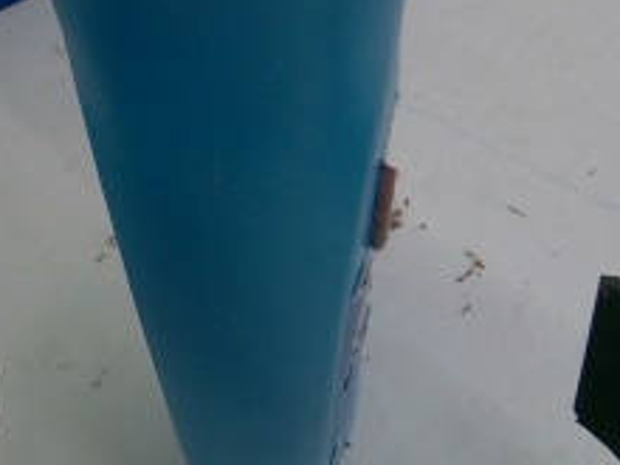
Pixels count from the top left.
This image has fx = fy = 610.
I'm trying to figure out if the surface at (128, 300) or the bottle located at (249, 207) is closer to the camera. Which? The bottle located at (249, 207).
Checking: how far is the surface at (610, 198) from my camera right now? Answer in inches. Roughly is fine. 10 inches.
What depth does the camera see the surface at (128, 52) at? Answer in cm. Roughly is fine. 7 centimeters.
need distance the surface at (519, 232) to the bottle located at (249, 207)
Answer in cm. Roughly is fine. 17 centimeters.
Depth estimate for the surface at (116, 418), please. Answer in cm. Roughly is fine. 18 centimeters.
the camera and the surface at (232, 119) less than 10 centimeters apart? Yes.
